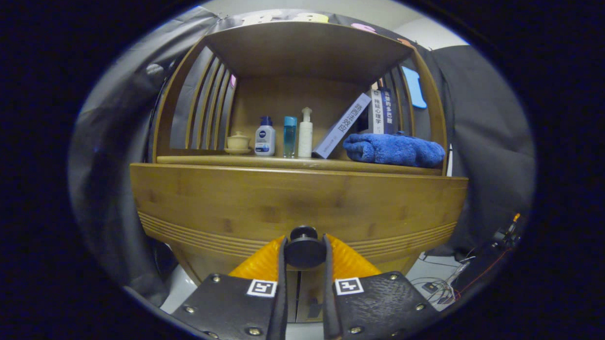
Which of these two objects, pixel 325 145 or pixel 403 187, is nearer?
pixel 403 187

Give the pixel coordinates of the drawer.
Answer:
(298, 206)

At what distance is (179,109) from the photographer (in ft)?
1.53

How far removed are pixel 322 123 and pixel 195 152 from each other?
43.2 centimetres

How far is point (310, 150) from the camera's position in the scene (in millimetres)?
513

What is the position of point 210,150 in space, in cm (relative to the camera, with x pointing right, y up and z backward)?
(-26.3, 6.6, -40.4)

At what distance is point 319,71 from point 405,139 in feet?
1.48

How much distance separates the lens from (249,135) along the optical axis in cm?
55.6

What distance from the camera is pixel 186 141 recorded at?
0.30 meters

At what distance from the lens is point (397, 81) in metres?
0.35

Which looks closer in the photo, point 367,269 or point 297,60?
point 367,269

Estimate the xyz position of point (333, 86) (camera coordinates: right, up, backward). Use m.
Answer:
(0.120, 0.388, -0.552)

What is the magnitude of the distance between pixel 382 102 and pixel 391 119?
6.4cm

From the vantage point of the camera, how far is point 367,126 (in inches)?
17.19

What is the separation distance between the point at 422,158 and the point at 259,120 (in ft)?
1.74

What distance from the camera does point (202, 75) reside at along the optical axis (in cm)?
27.8

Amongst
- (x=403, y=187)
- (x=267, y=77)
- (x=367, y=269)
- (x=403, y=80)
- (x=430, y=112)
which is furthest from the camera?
(x=267, y=77)

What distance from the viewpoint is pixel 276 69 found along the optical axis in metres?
0.47
